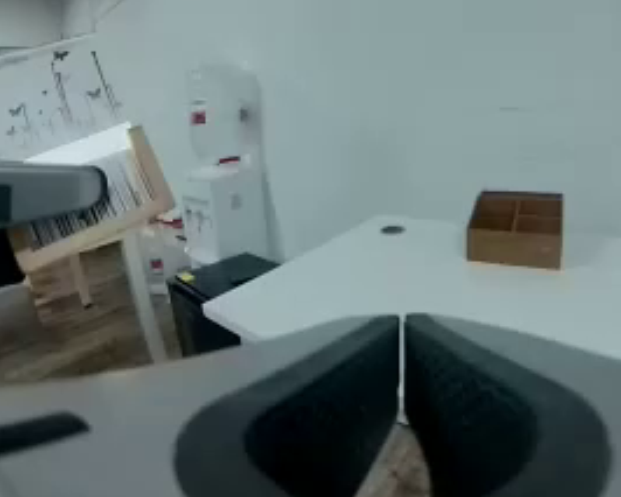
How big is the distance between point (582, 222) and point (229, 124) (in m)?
1.431

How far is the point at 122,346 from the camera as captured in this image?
6.346 feet

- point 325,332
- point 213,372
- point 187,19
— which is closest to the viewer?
point 213,372

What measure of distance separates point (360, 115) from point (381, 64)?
0.204 meters

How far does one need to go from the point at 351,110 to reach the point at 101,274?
8.330 feet

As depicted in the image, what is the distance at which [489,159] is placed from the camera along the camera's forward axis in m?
0.933

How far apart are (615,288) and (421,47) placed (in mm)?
876

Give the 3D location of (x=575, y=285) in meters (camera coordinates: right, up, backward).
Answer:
(0.454, -0.093, -0.527)

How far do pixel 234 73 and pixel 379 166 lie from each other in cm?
81.8

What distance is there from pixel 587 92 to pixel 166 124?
2.344 metres

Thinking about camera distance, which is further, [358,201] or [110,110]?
[358,201]

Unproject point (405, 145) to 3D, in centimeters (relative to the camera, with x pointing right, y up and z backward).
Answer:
(31.1, 33.6, -111.1)

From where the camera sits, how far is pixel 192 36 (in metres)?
1.787

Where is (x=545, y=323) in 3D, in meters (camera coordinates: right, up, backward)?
(0.342, -0.132, -0.472)

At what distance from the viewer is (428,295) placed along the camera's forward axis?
2.016ft

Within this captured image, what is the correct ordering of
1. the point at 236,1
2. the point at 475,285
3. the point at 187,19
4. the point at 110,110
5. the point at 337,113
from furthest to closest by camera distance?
1. the point at 187,19
2. the point at 236,1
3. the point at 337,113
4. the point at 475,285
5. the point at 110,110

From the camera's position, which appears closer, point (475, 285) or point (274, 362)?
point (274, 362)

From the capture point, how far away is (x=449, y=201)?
1.074 m

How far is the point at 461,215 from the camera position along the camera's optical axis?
3.490 feet

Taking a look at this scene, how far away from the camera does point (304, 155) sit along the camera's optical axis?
1446 millimetres

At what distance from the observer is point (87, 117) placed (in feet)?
0.759

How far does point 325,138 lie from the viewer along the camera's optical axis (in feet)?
4.401

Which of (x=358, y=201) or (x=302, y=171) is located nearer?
(x=358, y=201)
